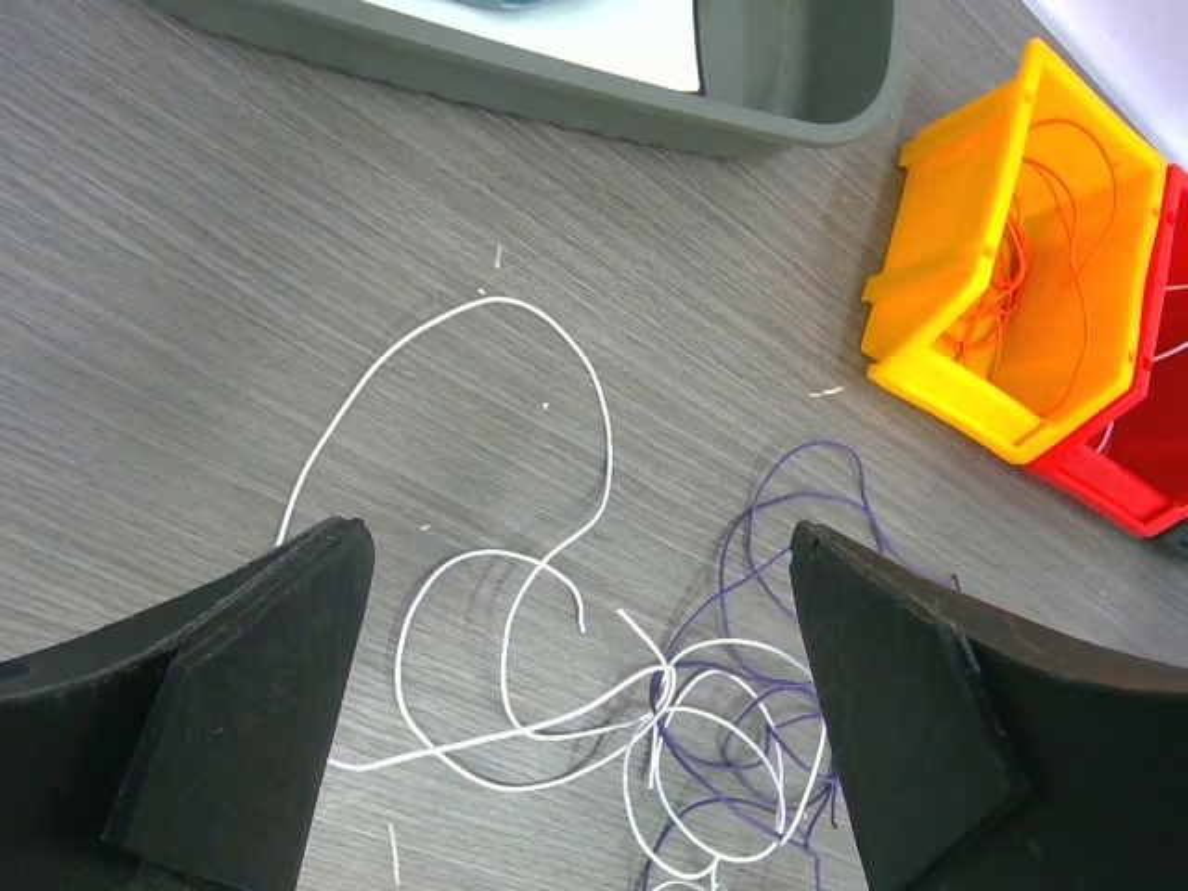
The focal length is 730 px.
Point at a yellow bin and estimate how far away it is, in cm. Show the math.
Location: (1062, 370)
Edges: (971, 434), (1070, 71)
Size in pixels = √((1070 - 971)² + (434 - 71)²) = 376 px
Physical size ≈ 18.8 cm
Distance from the camera = focal length × physical size / size in pixels = 730 × 18.8 / 376 = 36.5 cm
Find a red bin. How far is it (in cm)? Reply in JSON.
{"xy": [1144, 426], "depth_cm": 46.6}
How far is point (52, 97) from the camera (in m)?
0.25
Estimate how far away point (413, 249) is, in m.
0.30
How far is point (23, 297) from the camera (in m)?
0.24
